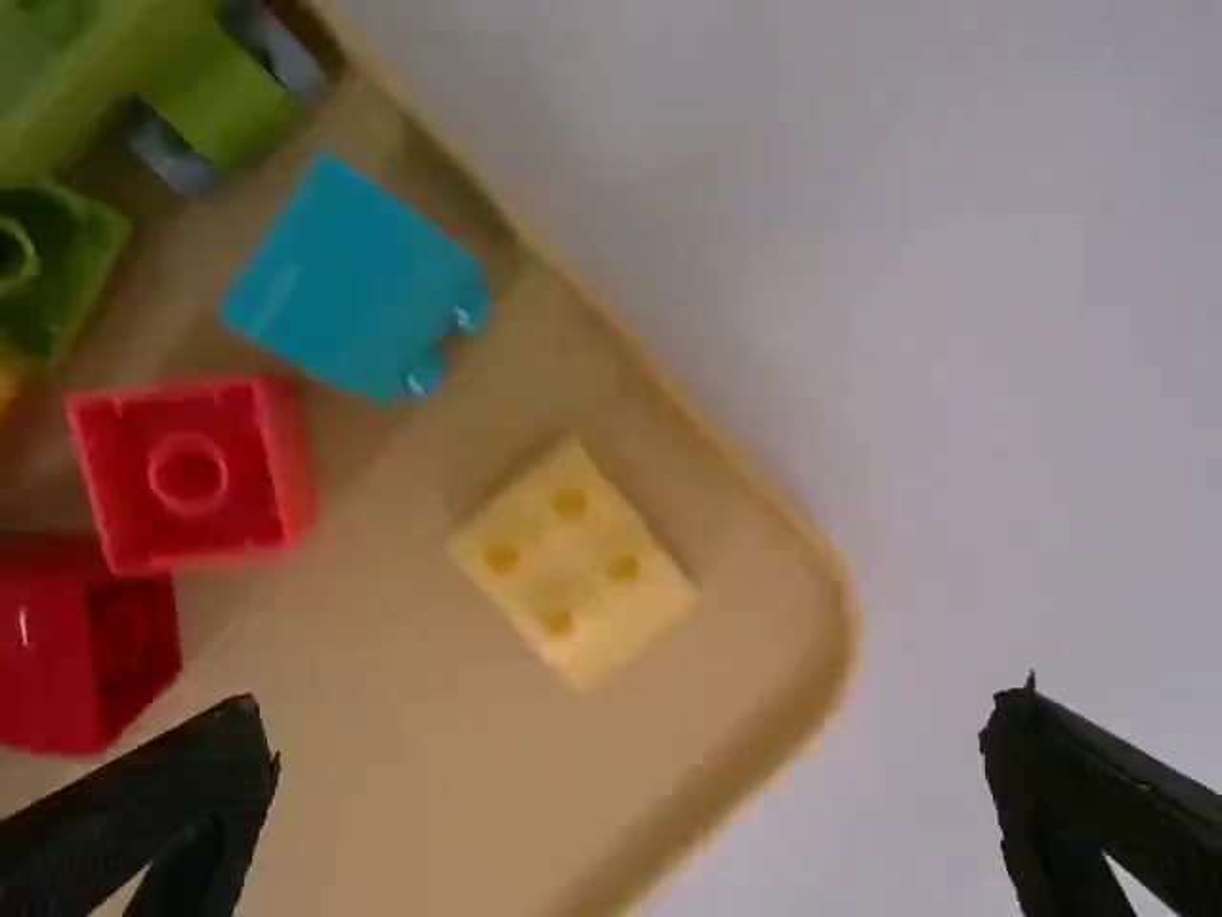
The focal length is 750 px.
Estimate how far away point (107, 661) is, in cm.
13.3
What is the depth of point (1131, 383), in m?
0.182
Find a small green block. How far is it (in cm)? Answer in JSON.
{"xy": [56, 287], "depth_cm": 13.3}
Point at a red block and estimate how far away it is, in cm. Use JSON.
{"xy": [189, 478], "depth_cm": 13.4}
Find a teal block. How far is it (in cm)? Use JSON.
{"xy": [354, 279], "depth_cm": 12.5}
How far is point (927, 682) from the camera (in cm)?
18.9
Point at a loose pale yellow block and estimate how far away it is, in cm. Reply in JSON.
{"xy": [573, 564], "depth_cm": 14.8}
